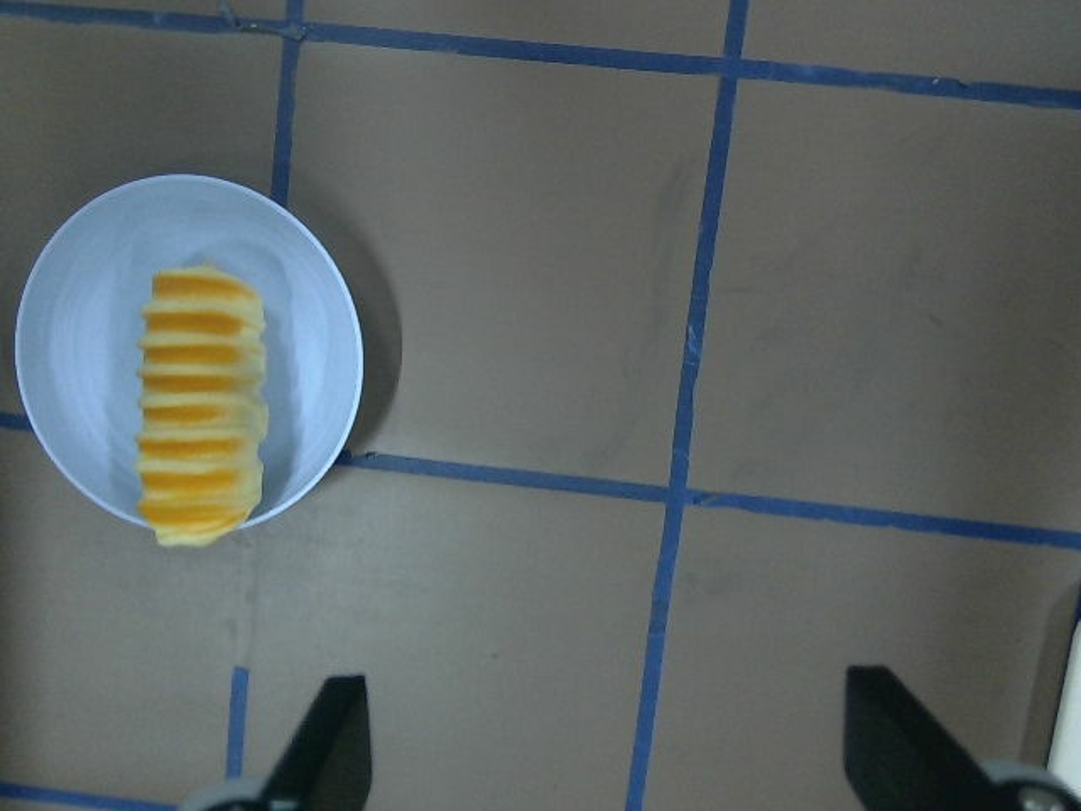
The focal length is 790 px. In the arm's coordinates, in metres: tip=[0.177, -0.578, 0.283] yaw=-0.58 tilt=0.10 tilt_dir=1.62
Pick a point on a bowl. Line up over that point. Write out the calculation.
Bowl: pixel (171, 220)
Where the gripper would land: (598, 490)
Error right in the picture ≈ -0.237 m
Error up in the picture ≈ 0.159 m
Picture right, in the arm's axes = (cos(yaw), sin(yaw)) = (cos(-0.58), sin(-0.58)) = (0.836, -0.548)
Picture up, in the arm's axes = (-sin(yaw), cos(yaw)) = (0.548, 0.836)
Move = error right * picture right + error up * picture up = -0.237 * (0.836, -0.548) + 0.159 * (0.548, 0.836) = (-0.111, 0.263) m
Goal = tip + move = (0.177, -0.578) + (-0.111, 0.263) = (0.066, -0.315) m
Length of the move = sqrt((-0.111)^2 + 0.263^2) = 0.285 m
Lined up before moving (within 0.02 m)? 0.285 >= 0.02, so no
